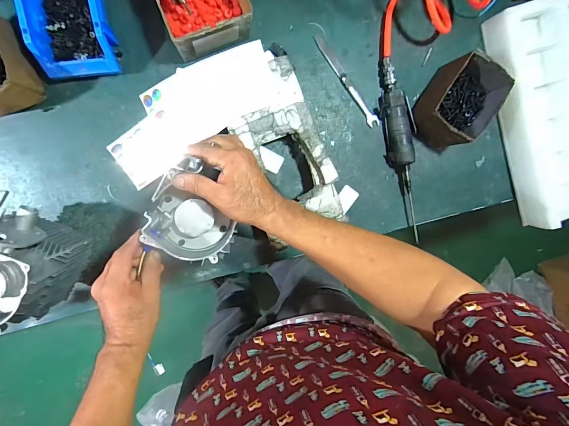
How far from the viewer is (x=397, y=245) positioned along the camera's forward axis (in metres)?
0.371

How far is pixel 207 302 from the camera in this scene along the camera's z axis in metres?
1.383

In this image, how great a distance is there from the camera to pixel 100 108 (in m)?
0.593

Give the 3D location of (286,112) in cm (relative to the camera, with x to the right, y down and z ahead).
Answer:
(0.3, -17.5, 56.3)

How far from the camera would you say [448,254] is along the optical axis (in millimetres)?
1501

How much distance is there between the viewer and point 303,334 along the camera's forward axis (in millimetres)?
421

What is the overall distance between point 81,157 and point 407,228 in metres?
0.651

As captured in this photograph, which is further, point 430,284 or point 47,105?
point 47,105

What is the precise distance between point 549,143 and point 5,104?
0.985 meters

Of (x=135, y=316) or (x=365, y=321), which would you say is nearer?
(x=135, y=316)

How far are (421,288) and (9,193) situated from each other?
69.3 centimetres

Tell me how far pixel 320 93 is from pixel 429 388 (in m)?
0.533

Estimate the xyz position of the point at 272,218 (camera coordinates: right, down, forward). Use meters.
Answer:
(-0.015, 0.006, 0.400)

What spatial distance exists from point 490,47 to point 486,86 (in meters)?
0.087

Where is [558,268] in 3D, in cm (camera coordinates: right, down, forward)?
(122.5, 24.7, 145.9)

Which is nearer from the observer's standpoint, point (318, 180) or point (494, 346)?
point (494, 346)

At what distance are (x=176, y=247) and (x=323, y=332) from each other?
0.232 meters

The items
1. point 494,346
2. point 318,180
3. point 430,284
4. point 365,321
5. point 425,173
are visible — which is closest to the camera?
point 494,346

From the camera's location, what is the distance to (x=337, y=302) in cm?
58.3

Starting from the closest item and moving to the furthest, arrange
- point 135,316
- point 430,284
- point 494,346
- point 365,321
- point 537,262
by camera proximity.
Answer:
point 494,346, point 430,284, point 135,316, point 365,321, point 537,262

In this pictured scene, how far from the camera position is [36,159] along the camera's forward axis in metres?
0.590

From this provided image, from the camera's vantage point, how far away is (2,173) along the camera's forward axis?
0.582 metres

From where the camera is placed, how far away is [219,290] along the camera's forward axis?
1.223 meters
